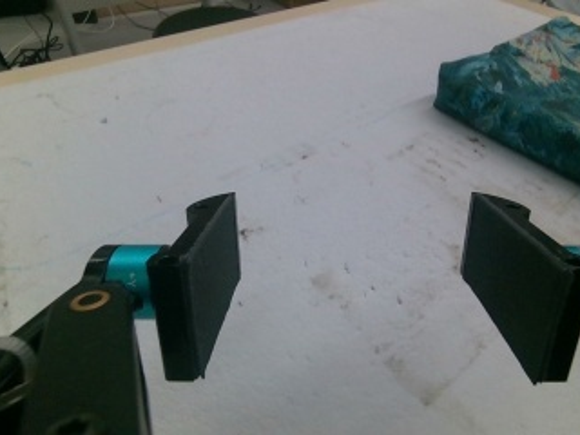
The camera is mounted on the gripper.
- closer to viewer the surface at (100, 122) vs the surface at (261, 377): The surface at (261, 377).
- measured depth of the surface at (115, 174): 25.2 cm.
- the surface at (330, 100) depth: 31.4 cm.
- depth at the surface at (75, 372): 5.5 cm.
